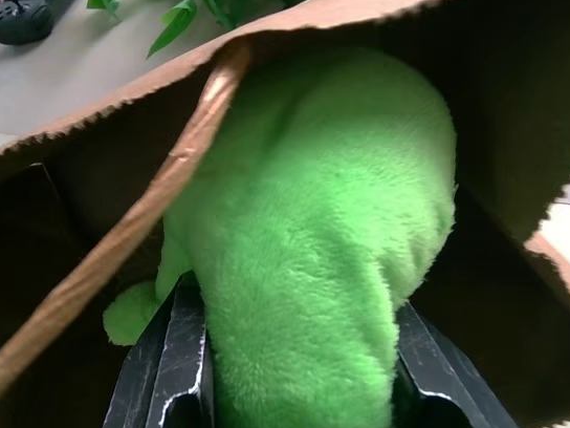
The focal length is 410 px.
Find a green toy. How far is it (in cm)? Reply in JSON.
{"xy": [318, 221], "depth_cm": 6.2}
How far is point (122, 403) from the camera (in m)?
0.06
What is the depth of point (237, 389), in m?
0.06
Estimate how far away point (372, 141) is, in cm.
6.8
